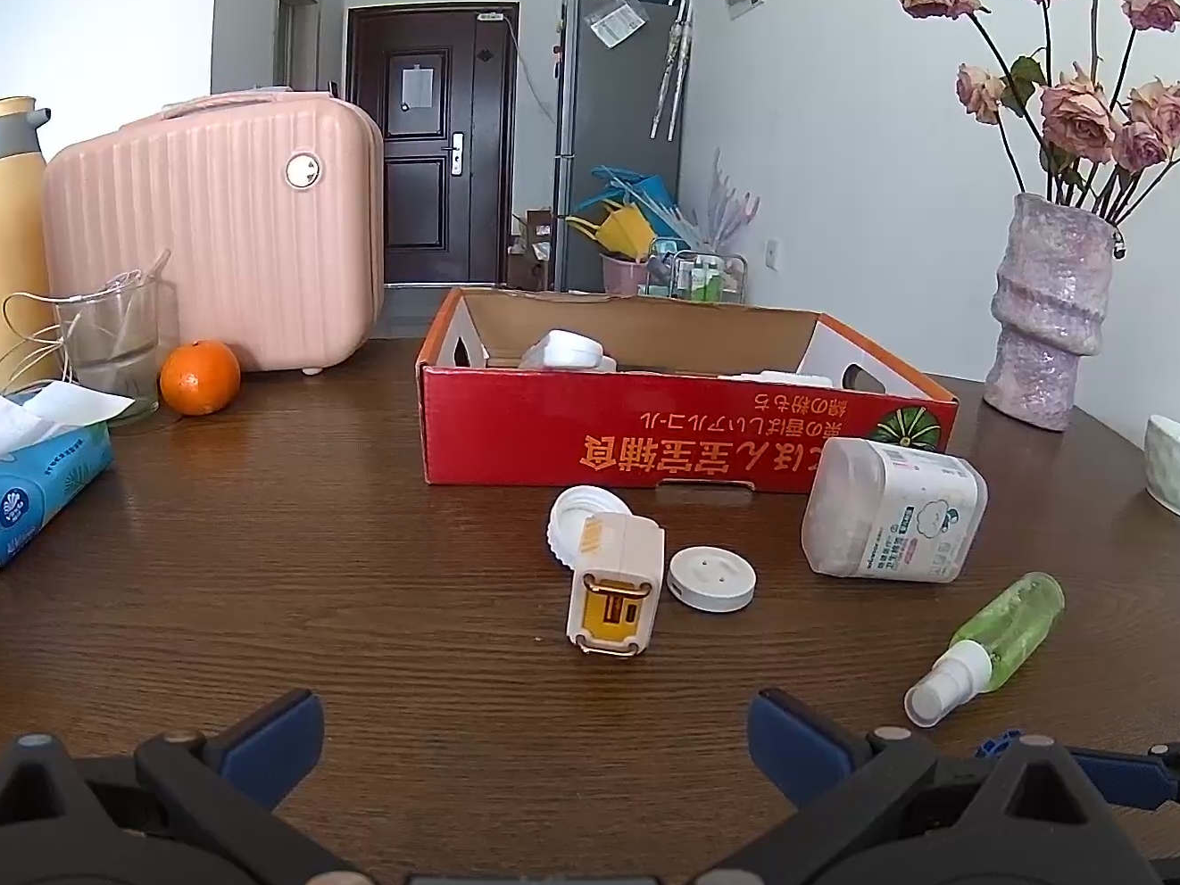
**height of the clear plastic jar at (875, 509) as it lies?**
It's 2.6 inches tall.

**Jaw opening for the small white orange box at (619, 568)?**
I'd say 1.3 inches.

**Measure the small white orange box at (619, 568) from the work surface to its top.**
I'd say 1.6 inches.

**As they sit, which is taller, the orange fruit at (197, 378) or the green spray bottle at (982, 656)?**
It's the orange fruit.

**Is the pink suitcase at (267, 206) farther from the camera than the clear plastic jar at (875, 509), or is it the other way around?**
The pink suitcase, I'd say.

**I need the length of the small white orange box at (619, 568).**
Around 2.2 inches, longest side.

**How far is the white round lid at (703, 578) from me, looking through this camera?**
Somewhere near 11.4 inches.

